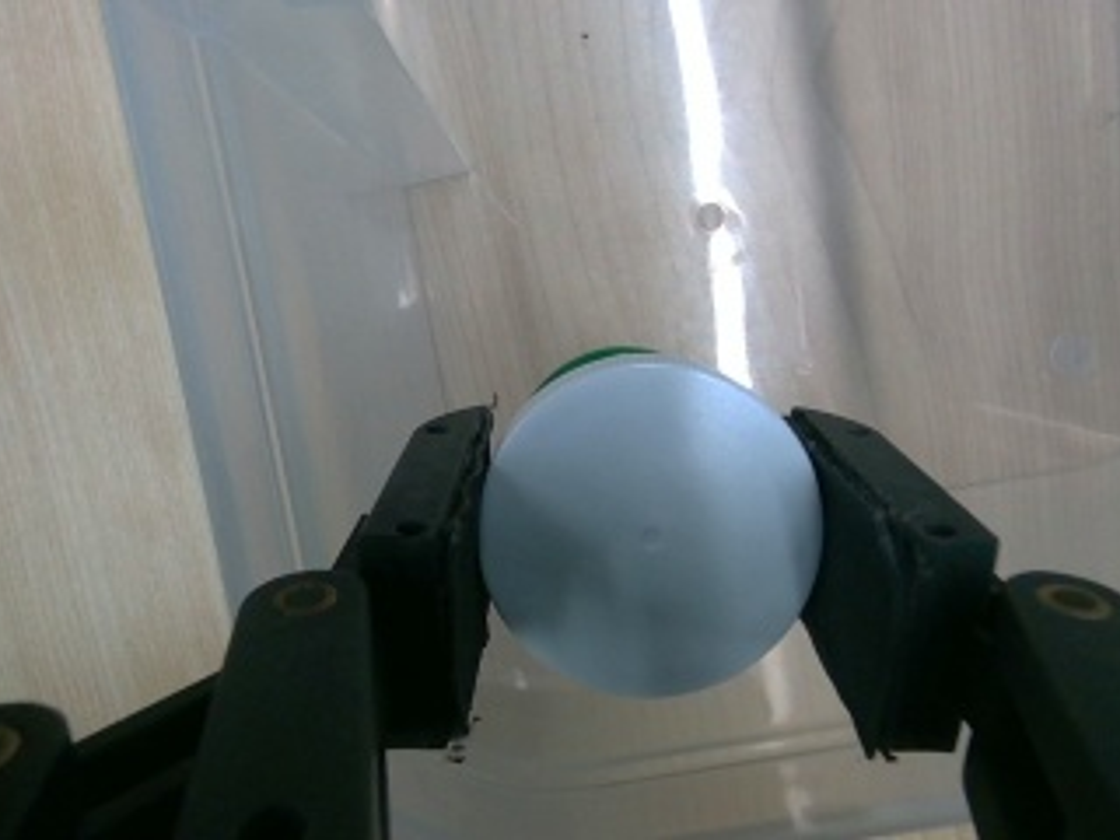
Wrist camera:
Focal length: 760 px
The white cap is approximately four centimetres in width.
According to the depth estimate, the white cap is eight centimetres from the camera.
